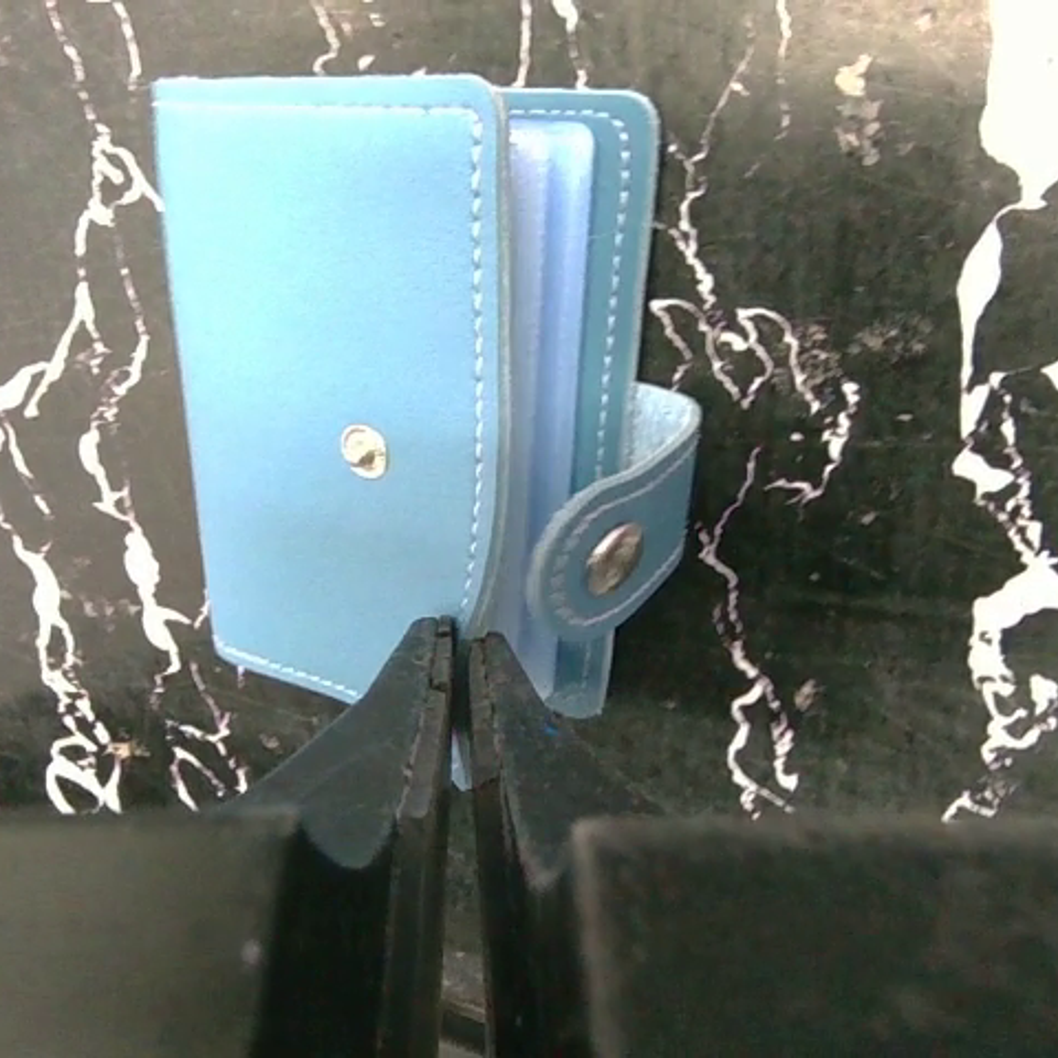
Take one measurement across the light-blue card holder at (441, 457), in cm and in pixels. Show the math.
True span ≈ 7.3 cm
Edge pixels: (421, 77), (436, 615)
Span in pixels = sqrt((436 - 421)^2 + (615 - 77)^2) = 538 px
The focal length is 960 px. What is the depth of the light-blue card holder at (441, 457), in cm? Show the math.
Depth = focal length * true span / span in pixels = 960 * 7.3 / 538 = 13.0 cm
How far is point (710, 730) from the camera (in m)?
0.17
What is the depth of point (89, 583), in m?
0.22
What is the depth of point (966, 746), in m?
0.15
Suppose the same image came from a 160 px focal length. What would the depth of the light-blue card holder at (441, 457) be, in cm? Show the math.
Depth = focal length * true span / span in pixels = 160 * 7.3 / 538 = 2.2 cm
